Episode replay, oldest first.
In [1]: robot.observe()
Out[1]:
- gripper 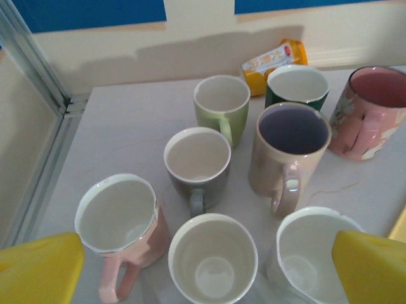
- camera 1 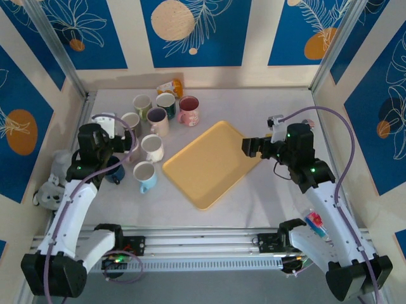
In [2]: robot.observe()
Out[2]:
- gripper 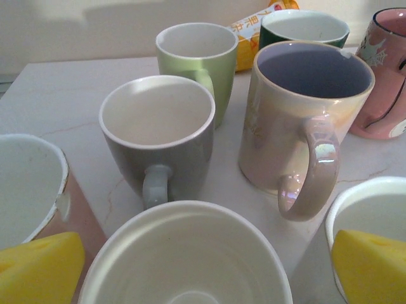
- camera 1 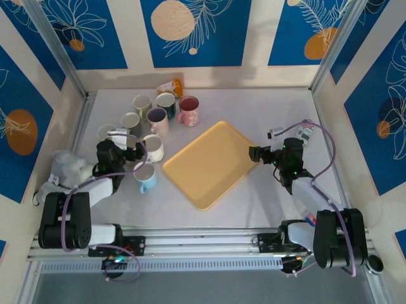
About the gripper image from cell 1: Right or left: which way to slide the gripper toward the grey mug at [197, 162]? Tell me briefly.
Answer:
Left, no doubt.
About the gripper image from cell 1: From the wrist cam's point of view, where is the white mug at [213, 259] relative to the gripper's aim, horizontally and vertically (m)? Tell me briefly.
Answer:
Translate 0.010 metres to the right and 0.190 metres down.
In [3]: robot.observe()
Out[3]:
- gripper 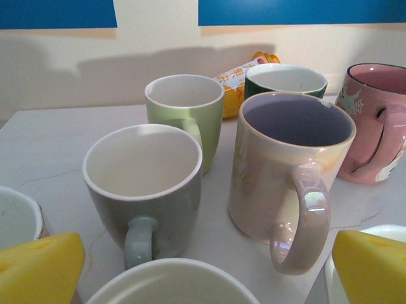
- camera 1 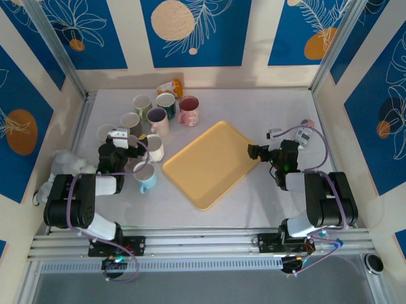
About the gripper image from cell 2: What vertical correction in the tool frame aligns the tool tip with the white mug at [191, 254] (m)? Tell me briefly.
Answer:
Jog 0.043 metres down.
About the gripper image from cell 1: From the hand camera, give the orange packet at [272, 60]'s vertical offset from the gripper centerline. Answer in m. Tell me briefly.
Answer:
Approximately 0.026 metres up.
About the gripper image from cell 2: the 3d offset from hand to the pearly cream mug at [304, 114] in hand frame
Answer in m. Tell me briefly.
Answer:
0.065 metres to the right, 0.023 metres up and 0.089 metres forward.
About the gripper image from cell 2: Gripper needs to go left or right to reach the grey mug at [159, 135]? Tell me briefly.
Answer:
Pretty sure it's left.
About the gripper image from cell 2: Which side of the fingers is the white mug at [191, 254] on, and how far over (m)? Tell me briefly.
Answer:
It's 0.009 metres to the left.
